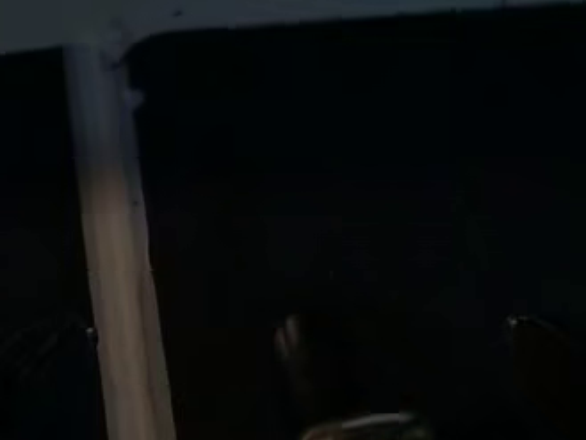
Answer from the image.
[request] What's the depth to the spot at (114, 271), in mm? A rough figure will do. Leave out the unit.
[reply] 647
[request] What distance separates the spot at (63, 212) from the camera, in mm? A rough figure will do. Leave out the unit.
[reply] 646
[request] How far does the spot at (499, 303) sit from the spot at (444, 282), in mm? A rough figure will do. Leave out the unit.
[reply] 53
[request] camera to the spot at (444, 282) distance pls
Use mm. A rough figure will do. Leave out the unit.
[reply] 654
